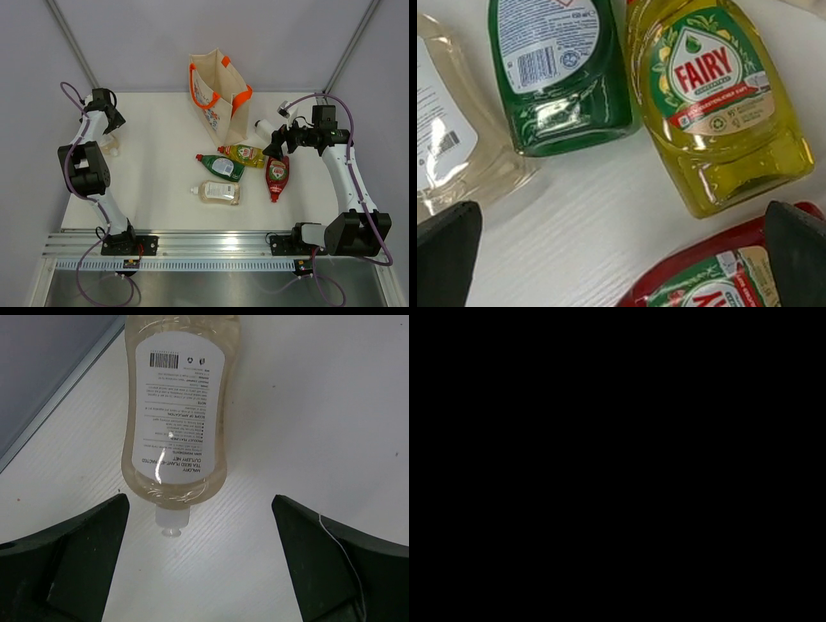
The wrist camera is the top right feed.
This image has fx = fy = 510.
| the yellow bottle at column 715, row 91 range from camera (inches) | 12.4 |
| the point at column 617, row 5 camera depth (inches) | 15.0 |
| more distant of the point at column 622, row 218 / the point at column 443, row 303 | point at column 622, row 218 |
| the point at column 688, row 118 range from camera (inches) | 12.5 |
